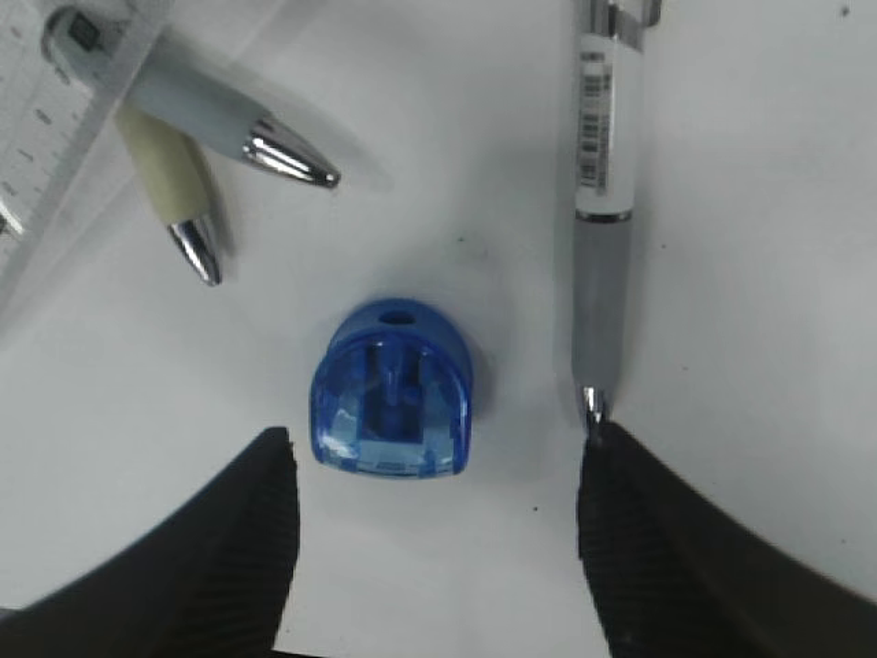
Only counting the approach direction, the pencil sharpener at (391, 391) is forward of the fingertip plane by 27 mm.
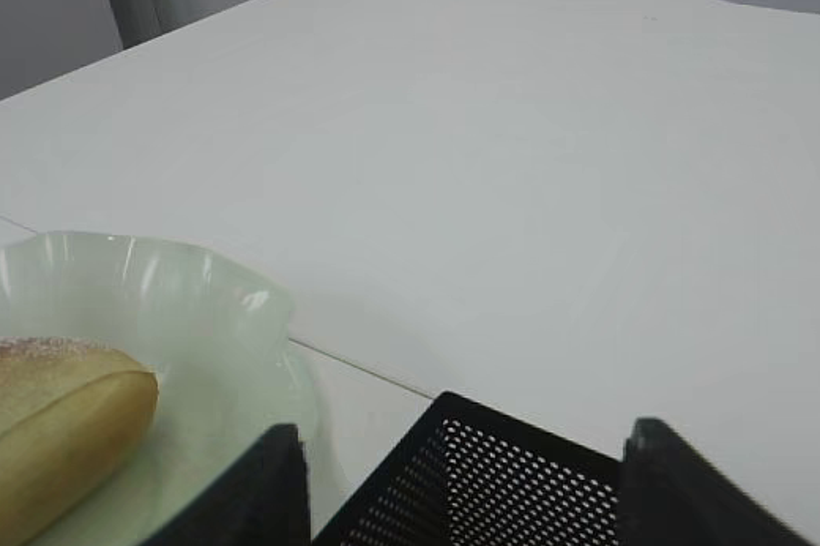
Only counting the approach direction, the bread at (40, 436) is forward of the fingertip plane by 119 mm.
